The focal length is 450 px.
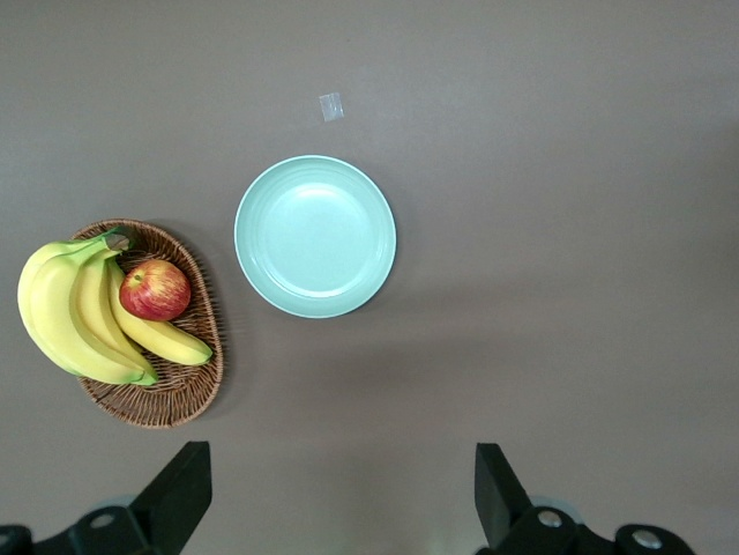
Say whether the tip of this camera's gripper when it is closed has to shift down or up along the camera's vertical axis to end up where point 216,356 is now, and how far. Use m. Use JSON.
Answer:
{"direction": "down", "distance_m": 0.033}

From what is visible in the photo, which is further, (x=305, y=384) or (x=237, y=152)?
(x=305, y=384)

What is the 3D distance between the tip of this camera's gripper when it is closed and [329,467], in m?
0.510

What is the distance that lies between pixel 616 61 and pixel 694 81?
92 millimetres

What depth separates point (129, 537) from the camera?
0.096m

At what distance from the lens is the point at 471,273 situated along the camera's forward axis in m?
0.565

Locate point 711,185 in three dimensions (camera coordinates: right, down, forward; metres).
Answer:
(0.404, -0.115, 0.529)

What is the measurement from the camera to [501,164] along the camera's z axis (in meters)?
0.538

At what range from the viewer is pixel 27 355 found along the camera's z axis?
62.2cm

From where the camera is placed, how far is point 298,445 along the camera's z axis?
62.6 cm

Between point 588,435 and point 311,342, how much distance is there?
0.394 metres

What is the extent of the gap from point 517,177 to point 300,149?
0.872 feet

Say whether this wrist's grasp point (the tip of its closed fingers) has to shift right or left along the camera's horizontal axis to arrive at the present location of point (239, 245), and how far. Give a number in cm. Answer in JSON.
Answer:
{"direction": "left", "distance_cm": 15.4}

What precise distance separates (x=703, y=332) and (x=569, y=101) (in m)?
0.338

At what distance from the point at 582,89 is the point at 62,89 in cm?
62.7

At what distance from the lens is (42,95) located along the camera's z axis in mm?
549

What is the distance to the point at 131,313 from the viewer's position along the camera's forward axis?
53.0 cm

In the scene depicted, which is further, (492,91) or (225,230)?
(225,230)

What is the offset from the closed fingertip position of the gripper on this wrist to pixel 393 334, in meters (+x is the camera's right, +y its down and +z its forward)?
(0.037, 0.006, 0.422)

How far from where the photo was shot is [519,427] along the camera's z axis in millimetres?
603

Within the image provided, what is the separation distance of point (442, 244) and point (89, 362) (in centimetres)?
44.5

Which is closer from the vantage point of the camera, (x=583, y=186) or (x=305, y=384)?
(x=583, y=186)

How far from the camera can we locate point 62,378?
0.626 metres

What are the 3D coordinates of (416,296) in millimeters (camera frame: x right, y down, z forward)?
(55, 18, 575)

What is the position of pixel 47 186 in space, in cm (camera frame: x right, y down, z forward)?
(-42.0, -12.4, 57.2)
